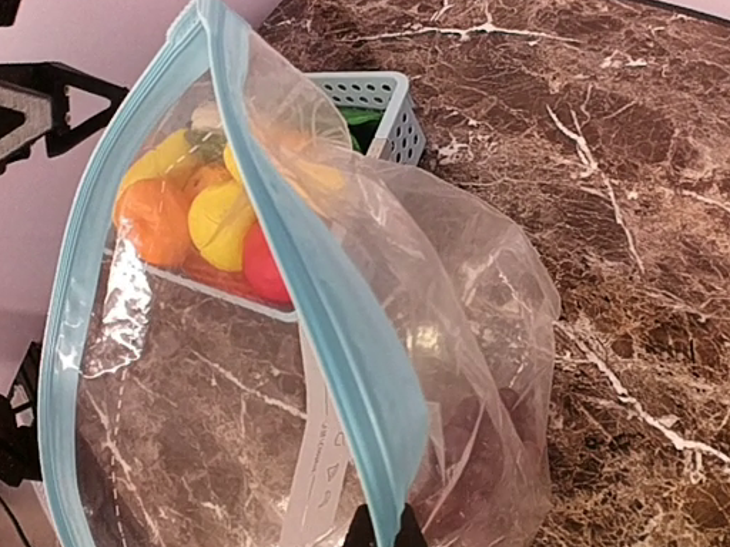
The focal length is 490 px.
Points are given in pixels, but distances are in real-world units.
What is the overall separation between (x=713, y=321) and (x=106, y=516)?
56.9cm

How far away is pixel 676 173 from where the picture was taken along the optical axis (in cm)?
31.6

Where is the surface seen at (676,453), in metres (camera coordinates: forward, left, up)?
(0.252, -0.197, -0.115)

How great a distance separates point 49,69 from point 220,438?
12.29 inches

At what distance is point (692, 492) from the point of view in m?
0.238

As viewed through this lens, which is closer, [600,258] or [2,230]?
[600,258]

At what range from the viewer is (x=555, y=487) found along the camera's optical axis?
0.917ft

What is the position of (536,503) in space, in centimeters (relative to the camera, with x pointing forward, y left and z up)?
(27.5, -10.9, -14.7)

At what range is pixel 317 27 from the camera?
576 millimetres

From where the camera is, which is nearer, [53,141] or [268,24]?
[53,141]

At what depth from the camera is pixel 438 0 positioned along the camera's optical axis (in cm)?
50.0

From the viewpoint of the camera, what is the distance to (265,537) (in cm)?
33.9

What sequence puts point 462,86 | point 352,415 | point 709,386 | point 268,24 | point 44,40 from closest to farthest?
point 352,415, point 709,386, point 462,86, point 44,40, point 268,24

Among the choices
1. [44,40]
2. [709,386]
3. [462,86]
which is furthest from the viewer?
[44,40]

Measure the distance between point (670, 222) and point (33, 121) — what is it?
0.396 meters

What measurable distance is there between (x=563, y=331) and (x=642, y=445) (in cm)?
9.6

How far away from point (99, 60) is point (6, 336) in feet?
1.345

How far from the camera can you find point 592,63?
0.383m

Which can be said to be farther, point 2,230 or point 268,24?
point 268,24

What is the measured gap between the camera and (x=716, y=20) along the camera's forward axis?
340mm

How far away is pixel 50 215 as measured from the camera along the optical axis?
1.878 ft

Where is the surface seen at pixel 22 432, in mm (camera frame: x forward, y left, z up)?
(438, 388, -177)

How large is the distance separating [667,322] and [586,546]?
15.8 centimetres
